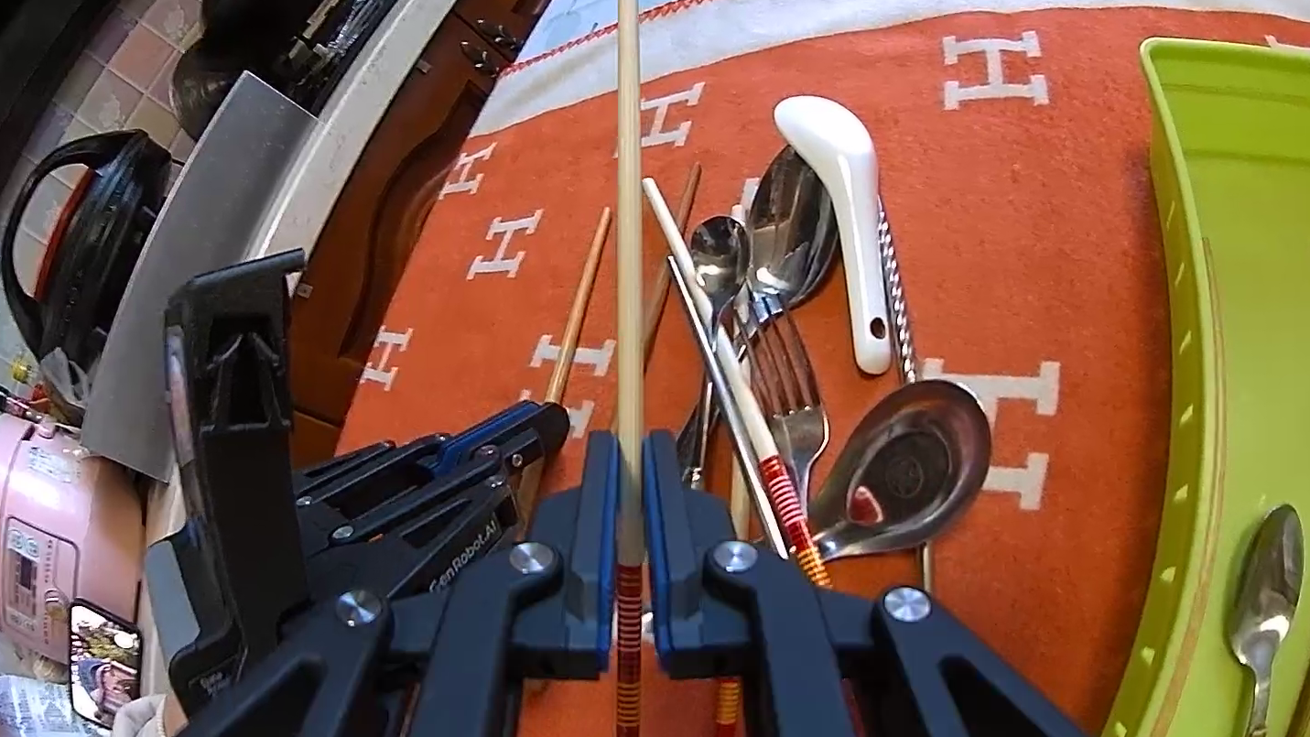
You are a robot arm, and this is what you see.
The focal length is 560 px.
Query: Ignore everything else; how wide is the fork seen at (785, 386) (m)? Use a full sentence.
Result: Side to side, the width of the fork seen at (785, 386) is about 0.020 meters.
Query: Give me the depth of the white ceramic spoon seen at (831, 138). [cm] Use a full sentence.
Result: The white ceramic spoon seen at (831, 138) sits 18.8 centimeters from the camera.
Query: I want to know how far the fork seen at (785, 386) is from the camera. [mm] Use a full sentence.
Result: The depth of the fork seen at (785, 386) is 184 millimeters.
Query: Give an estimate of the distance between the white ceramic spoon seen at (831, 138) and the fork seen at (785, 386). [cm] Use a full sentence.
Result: Going straight from the white ceramic spoon seen at (831, 138) to the fork seen at (785, 386) covers 9.0 centimeters.
